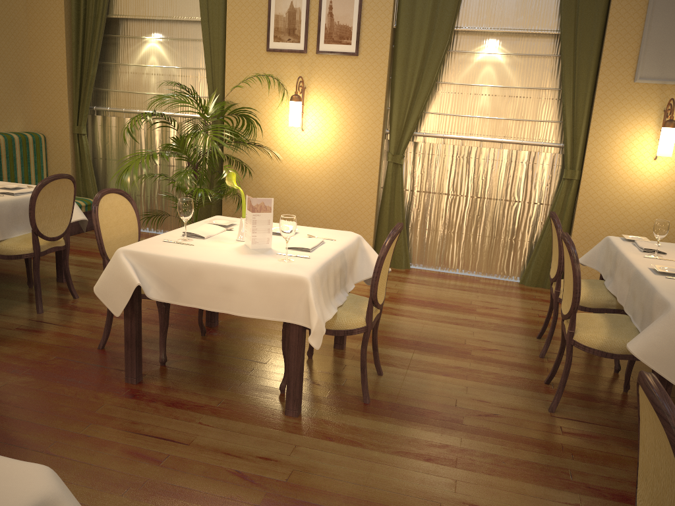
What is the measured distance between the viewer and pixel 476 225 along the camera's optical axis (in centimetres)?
574

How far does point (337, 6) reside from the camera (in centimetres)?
545

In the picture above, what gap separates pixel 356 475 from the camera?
250 cm

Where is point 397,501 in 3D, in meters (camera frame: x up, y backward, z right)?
(-1.00, -2.35, 0.24)

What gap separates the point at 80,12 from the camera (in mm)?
6182

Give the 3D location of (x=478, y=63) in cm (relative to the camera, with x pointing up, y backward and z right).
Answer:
(177, -546, 132)

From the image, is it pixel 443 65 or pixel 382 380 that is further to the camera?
pixel 443 65

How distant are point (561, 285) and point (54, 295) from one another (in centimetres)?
366

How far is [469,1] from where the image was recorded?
527cm

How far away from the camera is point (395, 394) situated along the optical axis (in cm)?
323

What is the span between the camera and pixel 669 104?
480 cm

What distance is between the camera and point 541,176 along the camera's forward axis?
5.49 m

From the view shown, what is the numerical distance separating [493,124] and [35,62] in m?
4.95

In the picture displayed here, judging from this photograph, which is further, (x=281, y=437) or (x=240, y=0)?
(x=240, y=0)

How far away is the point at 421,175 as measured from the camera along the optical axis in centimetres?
577

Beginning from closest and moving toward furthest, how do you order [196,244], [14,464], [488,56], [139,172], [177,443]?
[14,464] → [177,443] → [196,244] → [488,56] → [139,172]

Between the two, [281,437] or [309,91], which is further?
[309,91]

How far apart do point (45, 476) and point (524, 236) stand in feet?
16.7

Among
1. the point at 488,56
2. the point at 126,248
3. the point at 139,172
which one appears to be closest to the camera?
the point at 126,248

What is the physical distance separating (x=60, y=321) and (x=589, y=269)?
175 inches

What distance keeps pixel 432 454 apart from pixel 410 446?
0.11 metres

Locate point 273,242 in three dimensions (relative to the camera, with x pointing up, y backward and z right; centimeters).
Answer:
(6, -330, -36)

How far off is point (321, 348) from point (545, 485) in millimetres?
1663
